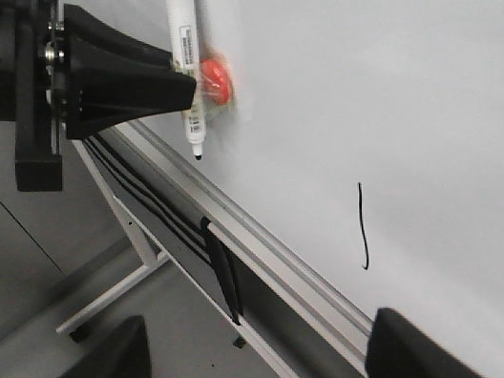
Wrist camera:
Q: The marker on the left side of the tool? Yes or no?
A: Yes.
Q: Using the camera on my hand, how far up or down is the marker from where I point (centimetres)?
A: Up 8.5 centimetres.
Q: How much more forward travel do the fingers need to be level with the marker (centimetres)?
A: About 17.0 centimetres.
